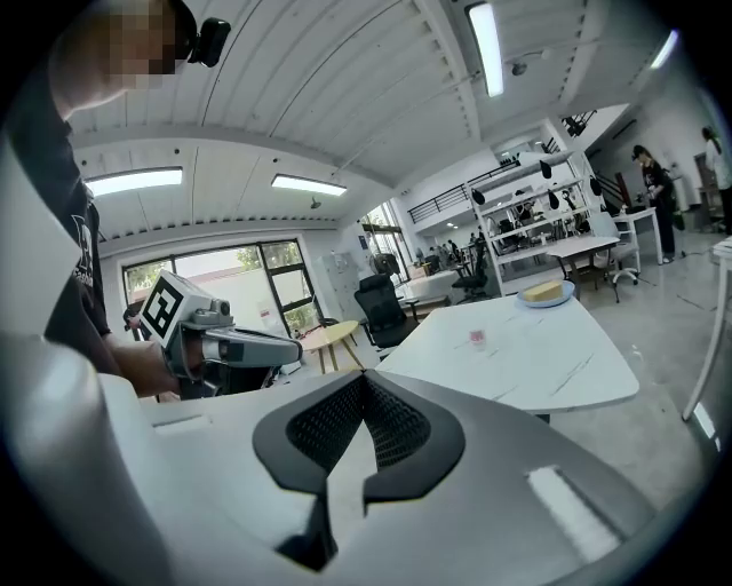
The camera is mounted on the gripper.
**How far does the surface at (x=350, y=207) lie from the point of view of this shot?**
Its depth is about 413 centimeters.

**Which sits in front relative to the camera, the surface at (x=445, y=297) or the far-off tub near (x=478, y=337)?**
Looks like the far-off tub near (x=478, y=337).

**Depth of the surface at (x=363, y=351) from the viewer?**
I'd estimate 269 centimeters.

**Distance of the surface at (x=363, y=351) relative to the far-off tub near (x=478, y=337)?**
Somewhere around 244 centimeters.

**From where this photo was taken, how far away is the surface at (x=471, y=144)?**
I'd say 233 centimeters.

